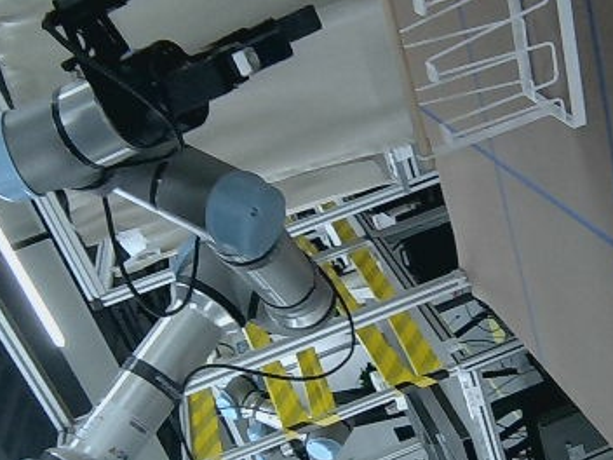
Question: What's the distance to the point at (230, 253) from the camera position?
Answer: 82.4 centimeters

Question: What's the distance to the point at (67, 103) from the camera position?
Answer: 65.5 centimeters

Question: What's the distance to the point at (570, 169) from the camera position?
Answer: 83.1 centimeters

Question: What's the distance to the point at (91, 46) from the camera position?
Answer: 65.5 centimeters

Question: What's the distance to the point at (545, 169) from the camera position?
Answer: 88.7 centimeters

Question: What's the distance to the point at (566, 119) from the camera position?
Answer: 76.6 centimeters

